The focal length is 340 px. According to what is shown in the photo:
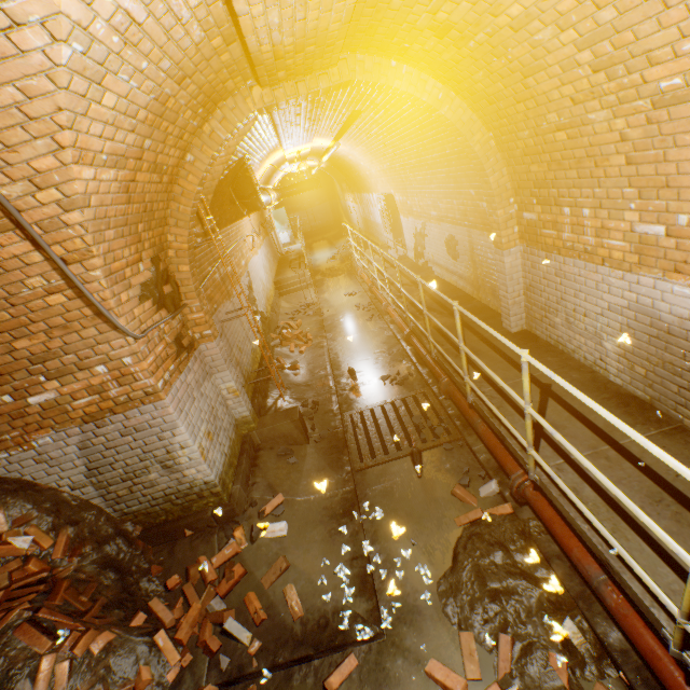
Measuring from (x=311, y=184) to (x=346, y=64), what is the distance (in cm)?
1353

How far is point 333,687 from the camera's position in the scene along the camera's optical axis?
2.89 metres

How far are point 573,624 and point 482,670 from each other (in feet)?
2.69

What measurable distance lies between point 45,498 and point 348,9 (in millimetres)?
5205

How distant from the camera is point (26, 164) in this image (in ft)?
6.46

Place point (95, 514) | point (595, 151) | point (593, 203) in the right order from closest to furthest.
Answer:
point (595, 151) < point (593, 203) < point (95, 514)

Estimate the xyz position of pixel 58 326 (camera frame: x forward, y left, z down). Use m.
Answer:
(2.96, 2.45, -0.16)

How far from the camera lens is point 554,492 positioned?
9.42 ft

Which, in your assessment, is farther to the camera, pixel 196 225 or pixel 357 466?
pixel 196 225

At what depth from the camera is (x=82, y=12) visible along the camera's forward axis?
1479mm

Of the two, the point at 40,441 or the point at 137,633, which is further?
the point at 40,441

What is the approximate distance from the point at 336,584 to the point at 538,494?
222 cm

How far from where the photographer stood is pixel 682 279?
267cm

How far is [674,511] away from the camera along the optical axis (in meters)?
2.50

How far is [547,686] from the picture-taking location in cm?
250

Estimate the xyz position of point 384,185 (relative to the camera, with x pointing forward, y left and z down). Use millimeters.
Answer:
(10469, -1194, -4825)

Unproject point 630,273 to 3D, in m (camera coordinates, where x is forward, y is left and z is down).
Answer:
(3.11, -2.57, -0.65)

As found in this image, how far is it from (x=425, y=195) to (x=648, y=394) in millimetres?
5637

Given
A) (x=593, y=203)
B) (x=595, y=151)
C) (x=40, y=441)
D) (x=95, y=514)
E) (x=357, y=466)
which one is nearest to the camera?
(x=595, y=151)

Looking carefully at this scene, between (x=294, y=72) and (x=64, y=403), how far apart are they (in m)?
3.93

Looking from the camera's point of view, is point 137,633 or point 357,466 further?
point 357,466

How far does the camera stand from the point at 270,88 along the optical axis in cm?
361

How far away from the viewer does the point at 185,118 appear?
3135mm
